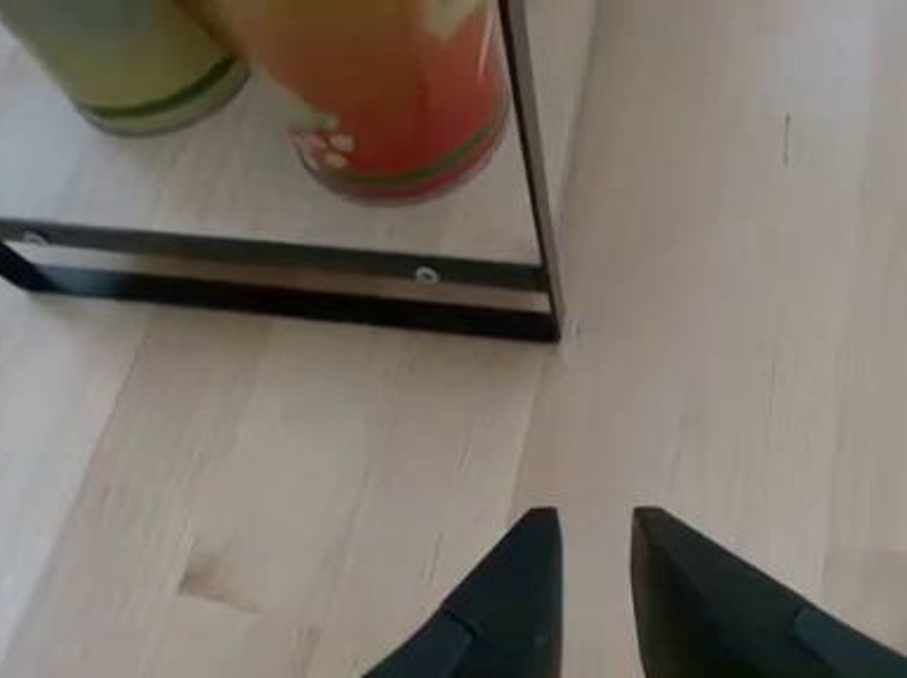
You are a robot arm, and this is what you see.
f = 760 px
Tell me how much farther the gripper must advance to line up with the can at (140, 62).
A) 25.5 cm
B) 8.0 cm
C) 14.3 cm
C) 14.3 cm
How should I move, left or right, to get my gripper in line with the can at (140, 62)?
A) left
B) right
A) left
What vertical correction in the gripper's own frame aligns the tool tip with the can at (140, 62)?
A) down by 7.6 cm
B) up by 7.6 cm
B) up by 7.6 cm
